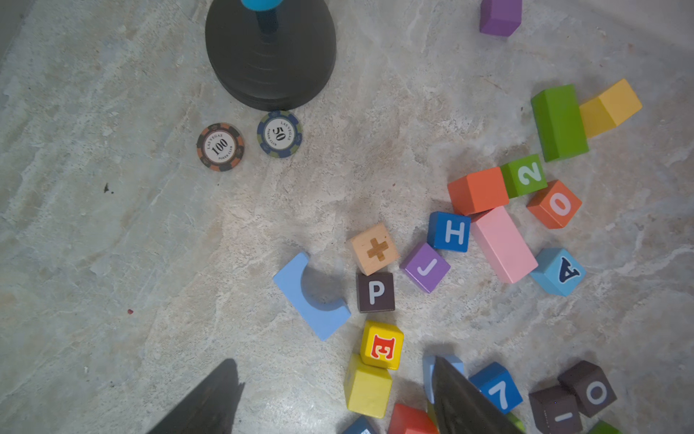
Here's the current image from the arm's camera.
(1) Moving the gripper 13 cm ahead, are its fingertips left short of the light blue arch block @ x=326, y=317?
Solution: no
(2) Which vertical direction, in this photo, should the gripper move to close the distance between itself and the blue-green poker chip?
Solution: up
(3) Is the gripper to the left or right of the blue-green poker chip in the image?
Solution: right
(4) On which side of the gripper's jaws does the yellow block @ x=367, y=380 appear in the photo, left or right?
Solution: right
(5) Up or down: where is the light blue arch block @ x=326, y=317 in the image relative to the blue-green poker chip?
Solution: down
